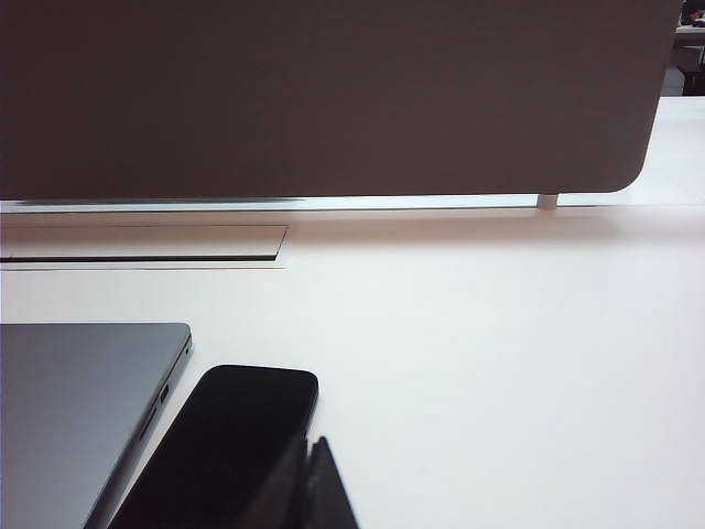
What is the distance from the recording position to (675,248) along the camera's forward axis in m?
0.533

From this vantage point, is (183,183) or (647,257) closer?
(647,257)

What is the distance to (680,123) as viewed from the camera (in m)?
1.002

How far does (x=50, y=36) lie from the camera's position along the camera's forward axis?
21.16 inches

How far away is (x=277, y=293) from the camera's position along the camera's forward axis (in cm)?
46.6

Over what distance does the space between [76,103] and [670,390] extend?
0.641m

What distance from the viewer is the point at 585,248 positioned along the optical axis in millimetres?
539

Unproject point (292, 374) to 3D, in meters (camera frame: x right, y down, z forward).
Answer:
(-0.046, 0.077, 0.345)

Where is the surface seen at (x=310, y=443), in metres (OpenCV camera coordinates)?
(-0.030, 0.110, 0.307)

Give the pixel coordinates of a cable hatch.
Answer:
(142,243)

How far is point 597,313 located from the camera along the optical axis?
42.6cm

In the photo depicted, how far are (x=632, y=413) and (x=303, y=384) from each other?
0.702 feet

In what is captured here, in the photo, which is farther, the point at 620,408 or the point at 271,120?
the point at 271,120

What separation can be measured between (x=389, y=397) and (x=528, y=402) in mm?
92

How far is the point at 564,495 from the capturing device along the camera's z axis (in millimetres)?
270

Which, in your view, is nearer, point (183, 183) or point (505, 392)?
point (505, 392)

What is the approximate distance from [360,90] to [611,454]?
426mm

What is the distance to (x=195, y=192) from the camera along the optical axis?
2.061 ft

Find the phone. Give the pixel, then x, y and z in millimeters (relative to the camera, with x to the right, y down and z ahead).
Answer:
(221, 442), at (-77, 101, 284)
